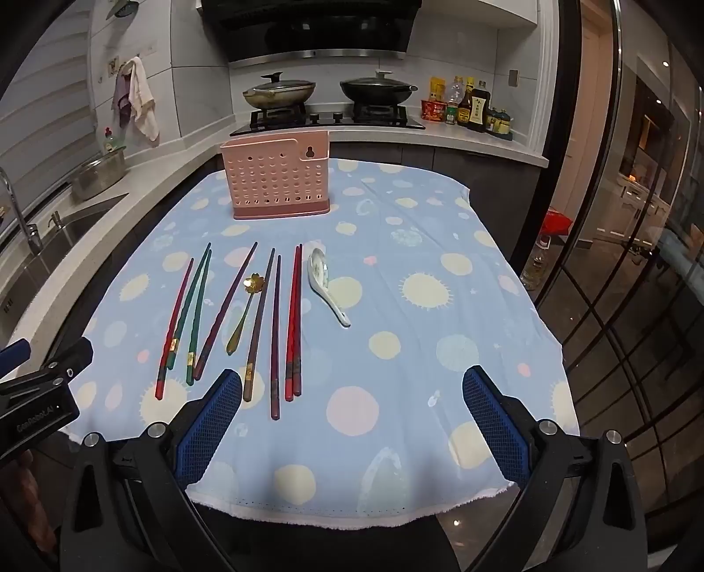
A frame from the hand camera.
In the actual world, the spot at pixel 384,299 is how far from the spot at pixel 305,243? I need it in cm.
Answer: ~16.0 cm
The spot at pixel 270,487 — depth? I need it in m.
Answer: Approximately 0.173 m.
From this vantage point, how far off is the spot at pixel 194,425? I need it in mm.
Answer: Around 70 mm.
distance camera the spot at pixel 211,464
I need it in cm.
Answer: Its depth is about 18.0 cm.
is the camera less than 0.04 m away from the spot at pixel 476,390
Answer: No.
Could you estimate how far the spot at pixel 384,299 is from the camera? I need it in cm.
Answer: Around 32.9 cm.
